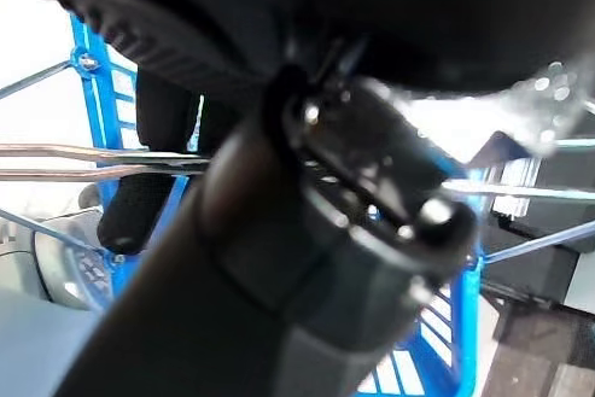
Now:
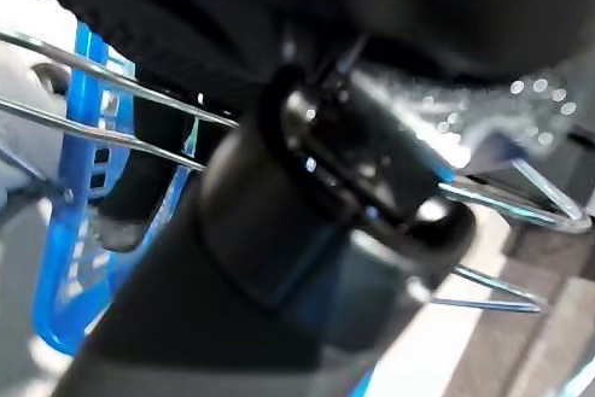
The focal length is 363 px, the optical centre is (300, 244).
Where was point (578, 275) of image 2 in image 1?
[567, 361]
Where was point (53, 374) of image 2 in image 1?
out of view
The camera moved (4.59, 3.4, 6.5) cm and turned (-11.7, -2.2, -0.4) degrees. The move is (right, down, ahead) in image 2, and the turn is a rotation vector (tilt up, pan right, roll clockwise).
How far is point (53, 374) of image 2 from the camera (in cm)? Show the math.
In image 1: out of view, so can't triangulate
Depth by eye ~ 53.5 cm
